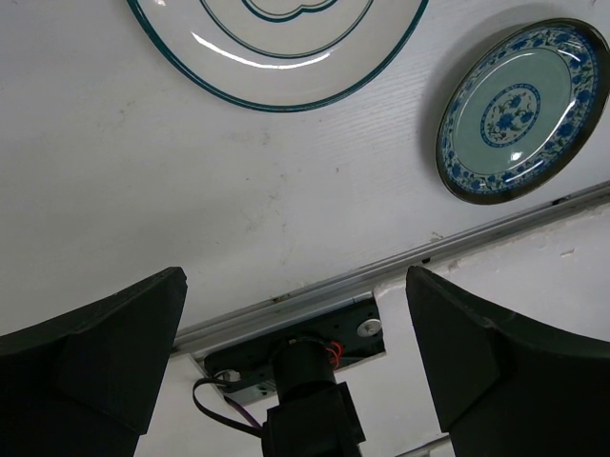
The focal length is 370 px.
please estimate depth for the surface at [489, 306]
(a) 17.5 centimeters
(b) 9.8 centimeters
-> b
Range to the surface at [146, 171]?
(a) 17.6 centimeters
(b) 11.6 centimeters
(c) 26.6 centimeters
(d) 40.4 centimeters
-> c
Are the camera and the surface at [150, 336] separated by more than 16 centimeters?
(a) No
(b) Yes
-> a
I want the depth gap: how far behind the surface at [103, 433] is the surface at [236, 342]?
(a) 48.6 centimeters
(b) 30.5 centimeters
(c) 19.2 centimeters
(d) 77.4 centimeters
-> b
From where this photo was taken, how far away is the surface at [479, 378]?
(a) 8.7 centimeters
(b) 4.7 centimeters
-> a
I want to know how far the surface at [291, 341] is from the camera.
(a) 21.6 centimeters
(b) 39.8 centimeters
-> b
